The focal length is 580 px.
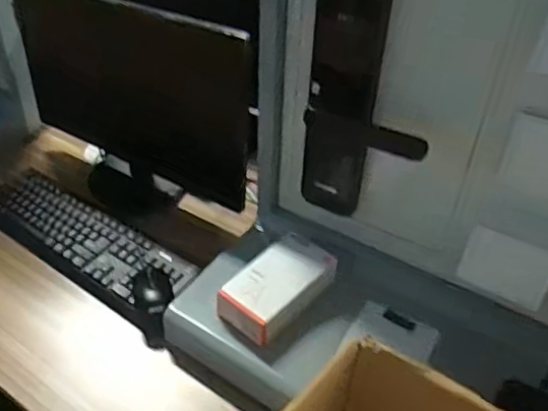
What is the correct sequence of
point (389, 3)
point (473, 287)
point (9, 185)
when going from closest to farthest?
point (389, 3), point (473, 287), point (9, 185)

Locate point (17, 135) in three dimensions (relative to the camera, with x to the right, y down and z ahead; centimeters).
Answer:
(-55.4, -15.1, 118.4)

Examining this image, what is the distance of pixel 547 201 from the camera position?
2.196ft

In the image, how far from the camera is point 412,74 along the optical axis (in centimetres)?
70.1

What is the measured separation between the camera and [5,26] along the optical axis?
3.557ft

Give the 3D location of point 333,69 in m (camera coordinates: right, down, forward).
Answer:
(0.069, -0.166, 0.735)

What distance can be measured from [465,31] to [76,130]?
0.84 m

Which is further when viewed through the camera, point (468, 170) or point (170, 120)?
point (170, 120)

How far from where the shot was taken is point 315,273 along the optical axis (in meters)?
0.81

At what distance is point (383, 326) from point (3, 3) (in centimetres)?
88.9

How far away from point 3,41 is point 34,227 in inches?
16.01

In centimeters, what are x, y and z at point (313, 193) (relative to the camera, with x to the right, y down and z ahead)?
(5.3, -1.7, 86.3)

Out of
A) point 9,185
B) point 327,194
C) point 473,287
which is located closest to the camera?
point 473,287

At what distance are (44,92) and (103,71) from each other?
0.14 metres

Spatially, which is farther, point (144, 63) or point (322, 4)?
point (144, 63)

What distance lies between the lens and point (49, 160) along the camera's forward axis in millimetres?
1144

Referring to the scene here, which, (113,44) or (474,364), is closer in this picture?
(474,364)

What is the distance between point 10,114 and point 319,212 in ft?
2.38

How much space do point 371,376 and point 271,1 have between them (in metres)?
0.51

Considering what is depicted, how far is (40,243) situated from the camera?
0.96 meters

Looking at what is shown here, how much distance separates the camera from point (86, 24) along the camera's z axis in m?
1.10

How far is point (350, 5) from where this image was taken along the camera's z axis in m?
0.68

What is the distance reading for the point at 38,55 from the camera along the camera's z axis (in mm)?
1113
